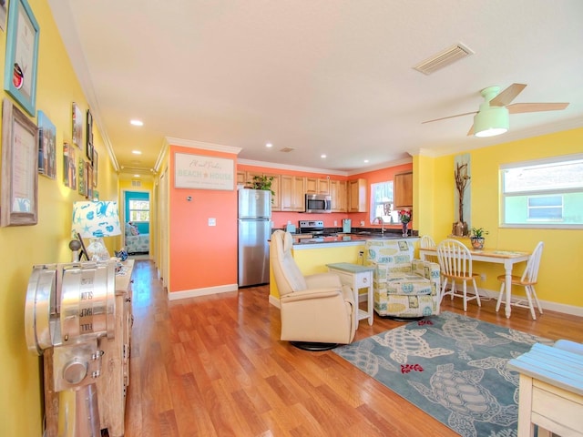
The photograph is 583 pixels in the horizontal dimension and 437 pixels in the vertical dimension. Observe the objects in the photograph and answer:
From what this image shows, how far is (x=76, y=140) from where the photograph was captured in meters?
2.21

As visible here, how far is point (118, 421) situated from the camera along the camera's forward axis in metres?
1.53

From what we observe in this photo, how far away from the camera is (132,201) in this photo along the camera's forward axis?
867cm

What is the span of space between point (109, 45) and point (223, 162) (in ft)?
8.66

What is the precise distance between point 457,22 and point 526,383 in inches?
80.6

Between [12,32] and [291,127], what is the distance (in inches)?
115

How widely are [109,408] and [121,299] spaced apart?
609 mm

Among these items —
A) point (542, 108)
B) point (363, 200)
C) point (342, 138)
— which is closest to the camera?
point (542, 108)

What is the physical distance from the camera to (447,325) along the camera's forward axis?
3.13 meters

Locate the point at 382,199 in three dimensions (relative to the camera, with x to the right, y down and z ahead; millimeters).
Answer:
(2186, -450, 6355)

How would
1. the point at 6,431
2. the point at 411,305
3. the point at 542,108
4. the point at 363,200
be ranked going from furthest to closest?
the point at 363,200
the point at 411,305
the point at 542,108
the point at 6,431

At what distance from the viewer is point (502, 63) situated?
213 cm

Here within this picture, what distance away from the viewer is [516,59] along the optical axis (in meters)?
2.09

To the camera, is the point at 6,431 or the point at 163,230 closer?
the point at 6,431

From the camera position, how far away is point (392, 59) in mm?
2096

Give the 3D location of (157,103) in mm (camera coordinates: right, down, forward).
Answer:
(-1470, -1260, 2883)

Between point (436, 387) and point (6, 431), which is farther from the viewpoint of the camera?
point (436, 387)

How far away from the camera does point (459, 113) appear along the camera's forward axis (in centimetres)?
319

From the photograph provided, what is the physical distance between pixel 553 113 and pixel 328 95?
111 inches

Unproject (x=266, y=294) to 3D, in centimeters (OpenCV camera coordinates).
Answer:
(-42, 128, 445)

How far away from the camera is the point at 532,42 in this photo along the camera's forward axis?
189cm

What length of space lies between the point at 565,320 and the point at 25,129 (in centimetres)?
536

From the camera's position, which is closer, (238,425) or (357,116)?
(238,425)
